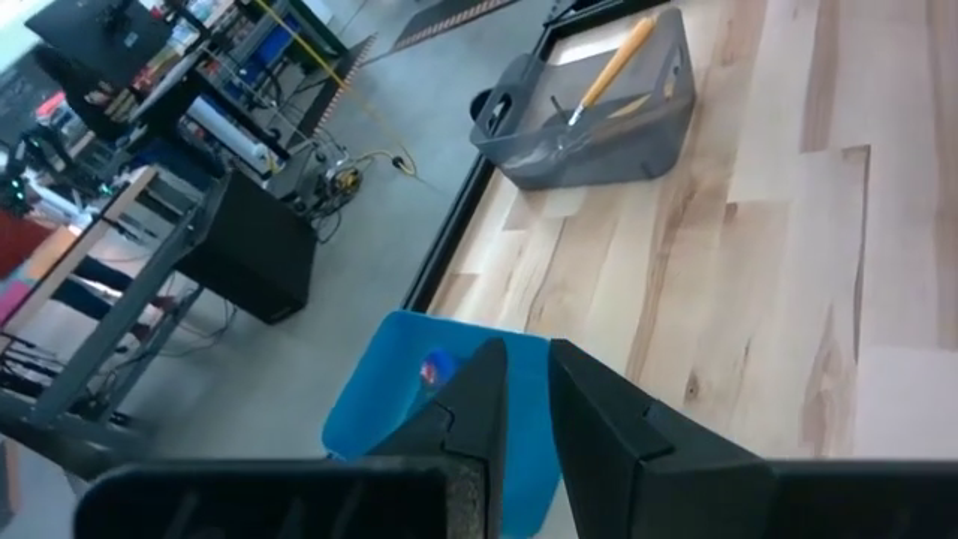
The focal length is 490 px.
To push the handle at [644, 29] off the farther of the photo's left and right edges, which side of it do I poke, right or left?
Answer:
right
After turning this image 90 degrees to the right, is the handle at [644, 29] in the bottom or top half?
Answer:
bottom
